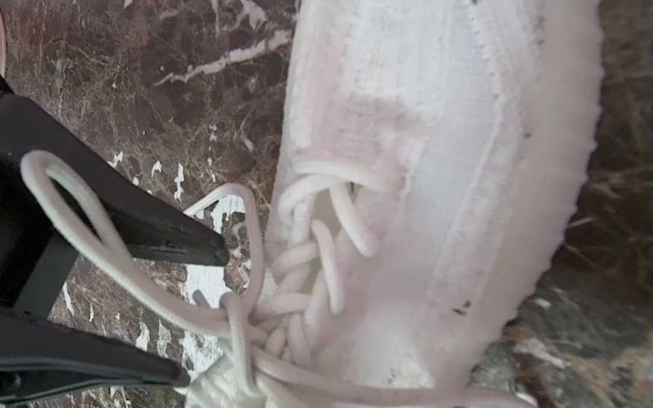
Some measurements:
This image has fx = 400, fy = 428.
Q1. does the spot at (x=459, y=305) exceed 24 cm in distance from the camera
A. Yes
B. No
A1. B

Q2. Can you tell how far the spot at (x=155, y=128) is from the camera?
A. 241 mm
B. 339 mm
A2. A

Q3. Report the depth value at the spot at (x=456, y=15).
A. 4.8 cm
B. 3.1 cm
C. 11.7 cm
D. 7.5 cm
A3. C

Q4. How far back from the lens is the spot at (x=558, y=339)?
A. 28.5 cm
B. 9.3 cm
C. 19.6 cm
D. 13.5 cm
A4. D

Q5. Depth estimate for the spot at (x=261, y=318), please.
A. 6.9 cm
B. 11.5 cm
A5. B

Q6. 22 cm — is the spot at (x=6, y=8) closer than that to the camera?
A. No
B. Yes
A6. A

